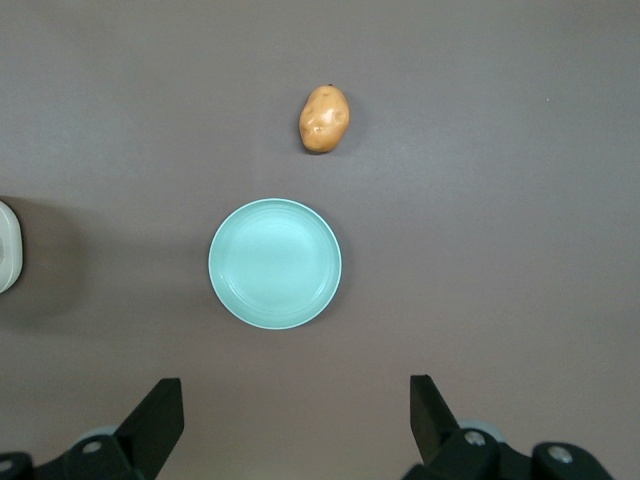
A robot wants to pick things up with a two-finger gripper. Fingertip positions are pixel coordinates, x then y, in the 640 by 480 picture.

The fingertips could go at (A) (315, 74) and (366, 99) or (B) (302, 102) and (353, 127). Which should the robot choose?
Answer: B

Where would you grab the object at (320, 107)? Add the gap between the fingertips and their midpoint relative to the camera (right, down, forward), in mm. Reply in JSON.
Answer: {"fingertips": [[297, 107], [351, 136]], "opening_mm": 87, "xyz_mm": [0, -171, 552]}

